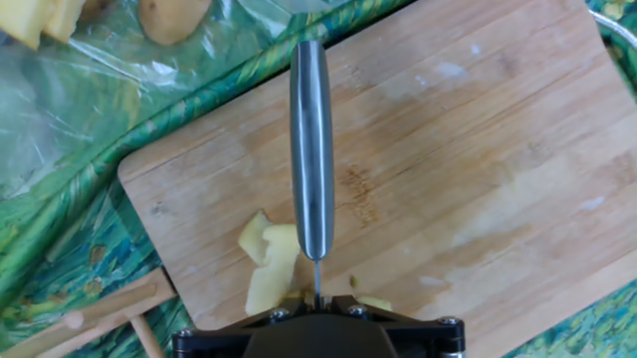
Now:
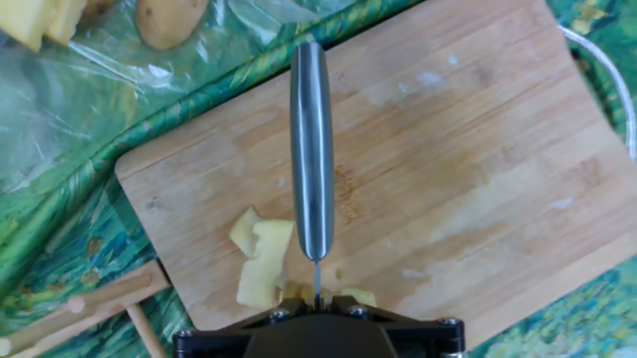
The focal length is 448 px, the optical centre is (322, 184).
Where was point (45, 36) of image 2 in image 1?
[43, 33]
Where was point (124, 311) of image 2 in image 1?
[128, 323]
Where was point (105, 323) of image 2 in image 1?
[108, 335]
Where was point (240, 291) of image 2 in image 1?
[249, 301]
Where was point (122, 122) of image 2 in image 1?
[126, 123]
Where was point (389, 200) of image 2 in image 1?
[407, 202]
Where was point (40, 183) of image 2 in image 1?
[41, 188]
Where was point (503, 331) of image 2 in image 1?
[527, 342]
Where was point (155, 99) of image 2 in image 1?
[160, 98]
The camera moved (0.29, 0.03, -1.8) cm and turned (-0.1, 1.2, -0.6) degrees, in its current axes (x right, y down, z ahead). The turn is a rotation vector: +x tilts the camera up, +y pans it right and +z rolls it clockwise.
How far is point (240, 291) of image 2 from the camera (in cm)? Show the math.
Match in image 1: (249, 301)
Lens distortion: small
Without the rotation = (249, 301) rotated by (0.1, -1.2, 0.6) degrees = (238, 300)
Disparity in y = 300 - 291 = 9 px, too small to triangulate
Depth by eye ≈ 30.3 cm
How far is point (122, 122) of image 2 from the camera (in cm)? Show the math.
Match in image 1: (126, 123)
Lens distortion: small
Without the rotation = (126, 123) rotated by (0.1, -1.2, 0.6) degrees = (115, 120)
Disparity in x = 115 - 122 = -7 px, too small to triangulate
Depth by eye ≈ 32.6 cm
